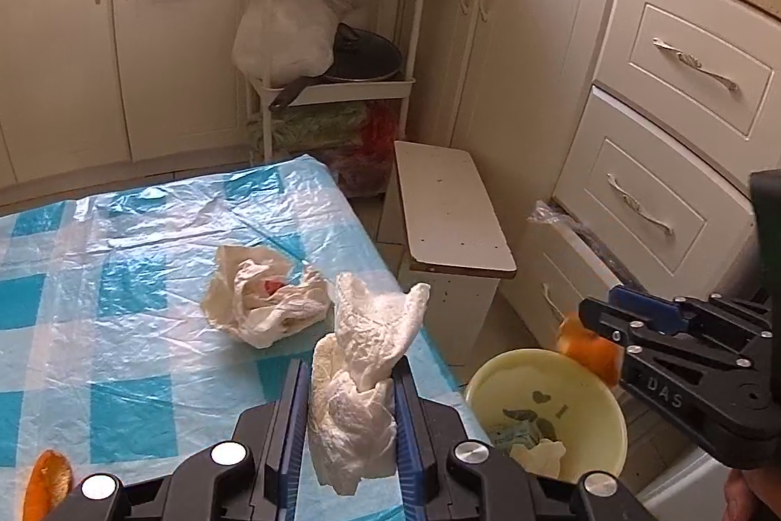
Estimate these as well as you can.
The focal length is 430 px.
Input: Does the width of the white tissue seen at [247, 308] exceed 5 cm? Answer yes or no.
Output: yes
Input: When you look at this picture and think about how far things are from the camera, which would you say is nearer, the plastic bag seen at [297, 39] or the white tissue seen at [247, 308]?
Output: the white tissue
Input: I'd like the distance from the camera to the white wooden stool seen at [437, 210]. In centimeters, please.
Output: 70.3 cm
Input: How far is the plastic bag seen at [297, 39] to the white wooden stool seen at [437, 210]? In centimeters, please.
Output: 43.0 cm
